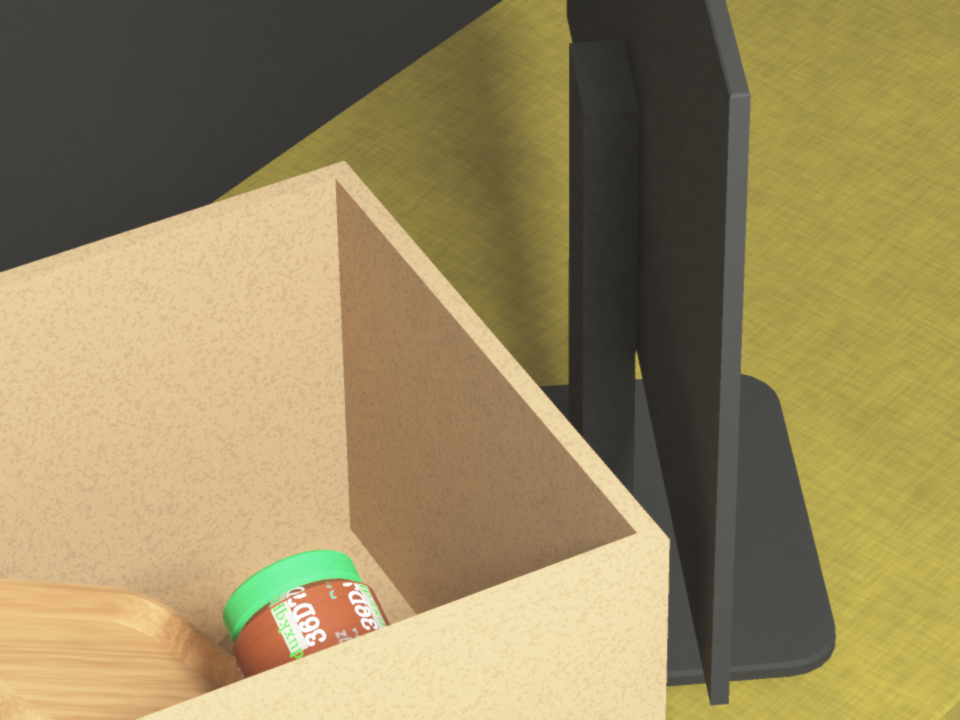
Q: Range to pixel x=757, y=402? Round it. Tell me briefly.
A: 2.1 m from the camera.
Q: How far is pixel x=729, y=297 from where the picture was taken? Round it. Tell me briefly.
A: It's about 1.6 m away.
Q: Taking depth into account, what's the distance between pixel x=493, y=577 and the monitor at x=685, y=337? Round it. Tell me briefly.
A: Straight line: 0.2 m.
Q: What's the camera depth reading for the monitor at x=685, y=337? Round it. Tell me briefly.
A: 1.8 m.
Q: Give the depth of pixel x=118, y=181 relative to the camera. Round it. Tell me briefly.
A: The depth is 2.7 m.
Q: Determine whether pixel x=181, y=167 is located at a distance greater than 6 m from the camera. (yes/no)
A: no
